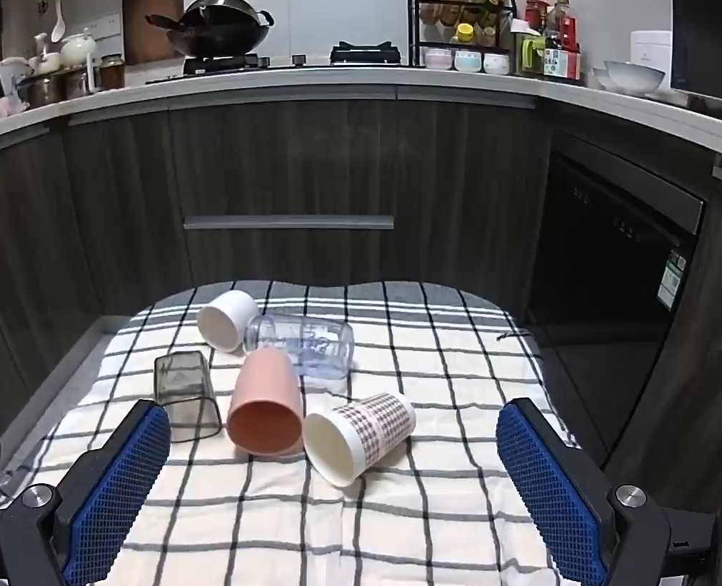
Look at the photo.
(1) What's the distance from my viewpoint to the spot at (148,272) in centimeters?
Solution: 125.7
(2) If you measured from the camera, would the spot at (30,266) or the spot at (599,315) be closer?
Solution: spot at (599,315)
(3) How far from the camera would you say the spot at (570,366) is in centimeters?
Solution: 94.1
